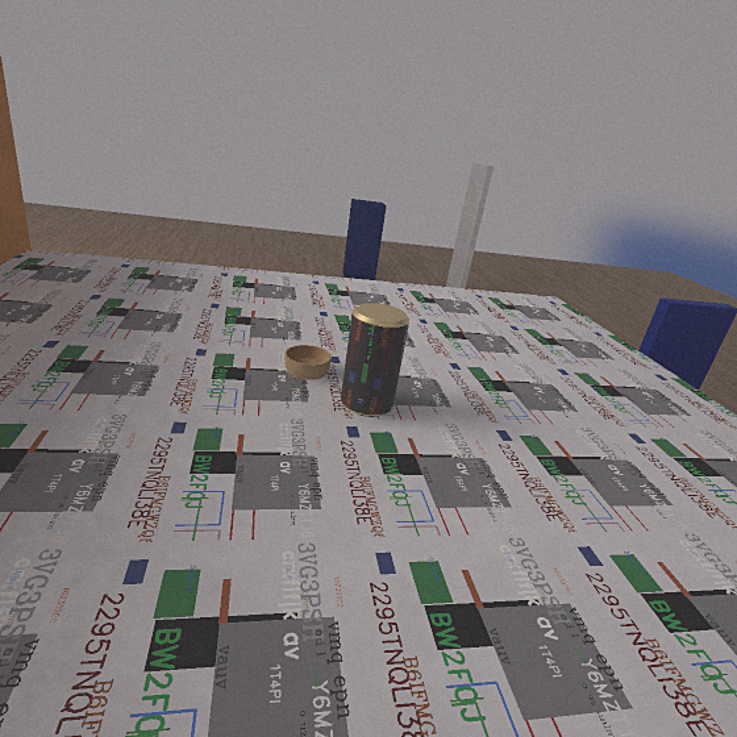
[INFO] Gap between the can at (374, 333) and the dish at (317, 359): 4.5 cm
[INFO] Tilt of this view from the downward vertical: 64 degrees
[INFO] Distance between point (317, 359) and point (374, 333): 17.5 cm
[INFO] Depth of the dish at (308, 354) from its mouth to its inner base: 1.8 cm
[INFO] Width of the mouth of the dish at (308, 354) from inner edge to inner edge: 5.8 cm
